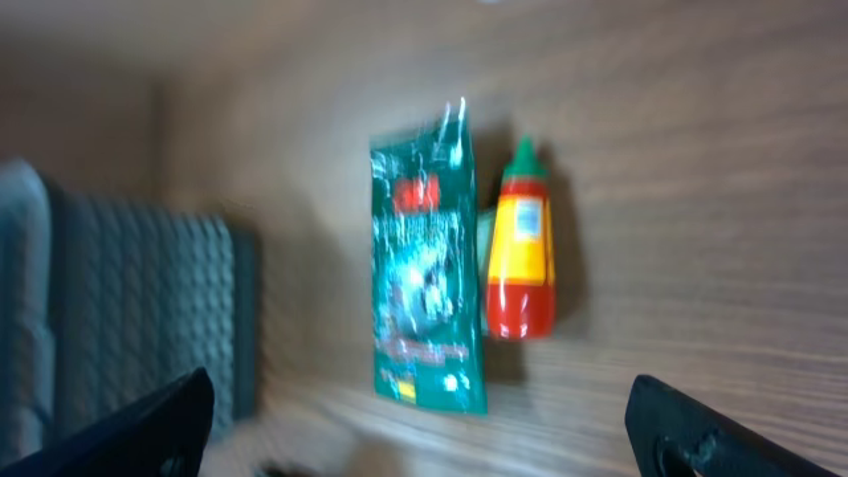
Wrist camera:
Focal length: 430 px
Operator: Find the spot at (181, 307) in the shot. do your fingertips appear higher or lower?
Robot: In the shot, the fingertips appear lower than the spot at (181, 307).
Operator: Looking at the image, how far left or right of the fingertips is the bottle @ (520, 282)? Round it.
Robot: About 3 inches to the right.
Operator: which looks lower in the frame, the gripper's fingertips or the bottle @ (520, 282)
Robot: The gripper's fingertips are lower in the frame.
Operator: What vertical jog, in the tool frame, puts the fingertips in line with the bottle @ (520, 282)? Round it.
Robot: Shift 5 inches down.
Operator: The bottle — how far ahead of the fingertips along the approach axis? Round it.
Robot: I'd say 10 inches.
